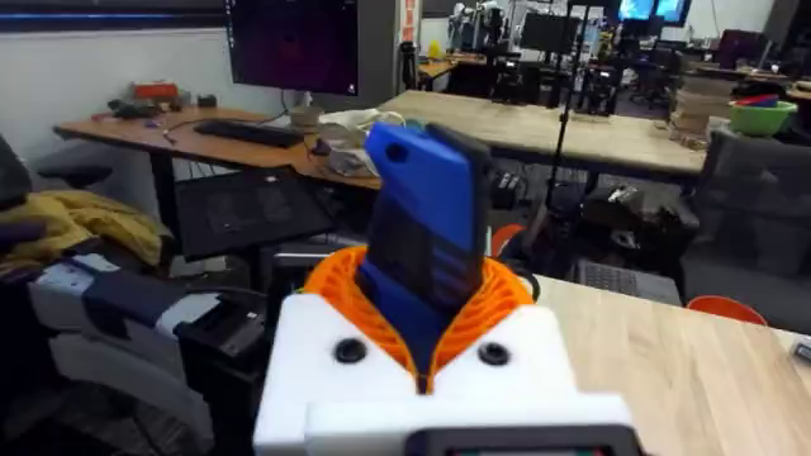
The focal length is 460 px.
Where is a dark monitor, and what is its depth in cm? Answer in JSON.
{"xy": [292, 36], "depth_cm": 170.5}
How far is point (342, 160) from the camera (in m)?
1.377
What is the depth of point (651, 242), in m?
2.199
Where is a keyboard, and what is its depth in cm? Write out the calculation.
Pixel: (274, 137)
Opposite edges: (198, 125), (302, 141)
Apparent size = √((302 - 198)² + (141 - 125)²) = 105 px
True size ≈ 38.7 cm
Distance from the camera = focal length · true size / apparent size = 460 · 38.7 / 105 = 169.5 cm
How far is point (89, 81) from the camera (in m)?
1.700
